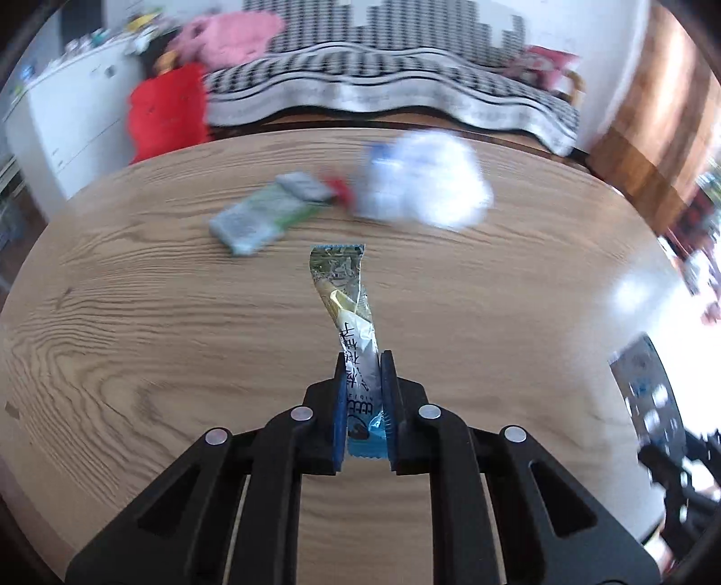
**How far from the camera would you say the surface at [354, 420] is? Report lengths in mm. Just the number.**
99

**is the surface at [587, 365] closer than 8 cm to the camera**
No

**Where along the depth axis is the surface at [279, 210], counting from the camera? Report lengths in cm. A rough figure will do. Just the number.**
22

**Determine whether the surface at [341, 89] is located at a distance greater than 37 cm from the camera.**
Yes

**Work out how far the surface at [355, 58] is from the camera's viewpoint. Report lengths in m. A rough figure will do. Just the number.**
0.68

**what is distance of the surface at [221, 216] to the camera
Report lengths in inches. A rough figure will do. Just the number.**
8

